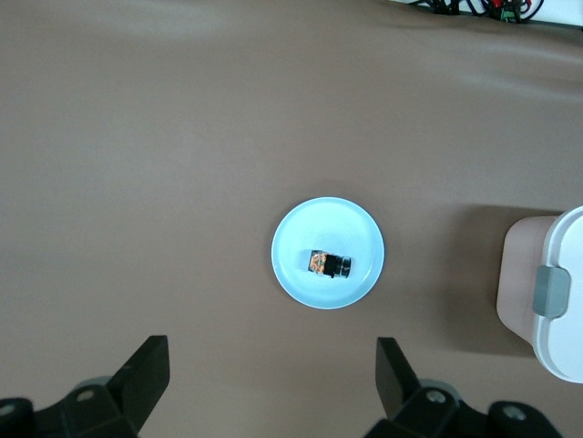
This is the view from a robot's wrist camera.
the blue plate breadth: 18.6 centimeters
